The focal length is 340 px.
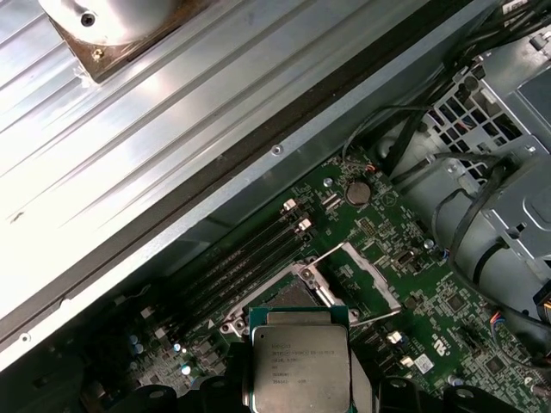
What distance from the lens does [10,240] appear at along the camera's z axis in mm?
326

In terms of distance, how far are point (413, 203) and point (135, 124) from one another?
27.6cm

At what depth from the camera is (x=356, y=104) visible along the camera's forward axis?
0.155 metres

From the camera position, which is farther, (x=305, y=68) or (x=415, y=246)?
(x=305, y=68)

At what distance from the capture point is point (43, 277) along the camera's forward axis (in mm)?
322

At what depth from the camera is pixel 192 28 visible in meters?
0.341

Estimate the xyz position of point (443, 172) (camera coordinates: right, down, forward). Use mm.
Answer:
(155, -36, 312)

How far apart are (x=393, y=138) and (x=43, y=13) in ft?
1.220

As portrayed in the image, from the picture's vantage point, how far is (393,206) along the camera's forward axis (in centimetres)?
29.6

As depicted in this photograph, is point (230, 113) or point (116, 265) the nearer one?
point (116, 265)

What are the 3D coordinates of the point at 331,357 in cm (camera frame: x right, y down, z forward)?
(2.3, 6.1, 14.2)

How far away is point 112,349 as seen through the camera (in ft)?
0.953

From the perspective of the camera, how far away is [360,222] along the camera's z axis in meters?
0.296

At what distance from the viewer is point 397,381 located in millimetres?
109

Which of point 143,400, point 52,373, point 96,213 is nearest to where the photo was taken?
point 143,400

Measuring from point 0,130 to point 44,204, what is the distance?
0.090 metres

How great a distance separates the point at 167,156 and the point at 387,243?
8.65 inches

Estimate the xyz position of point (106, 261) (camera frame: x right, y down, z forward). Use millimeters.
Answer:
(-74, 22, 148)

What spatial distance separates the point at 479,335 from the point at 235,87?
1.028ft

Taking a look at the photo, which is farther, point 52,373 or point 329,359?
point 52,373

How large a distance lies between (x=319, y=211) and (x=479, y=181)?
14.3 centimetres

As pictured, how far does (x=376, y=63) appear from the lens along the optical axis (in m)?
0.154

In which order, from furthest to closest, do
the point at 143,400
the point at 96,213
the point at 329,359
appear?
the point at 96,213 → the point at 329,359 → the point at 143,400
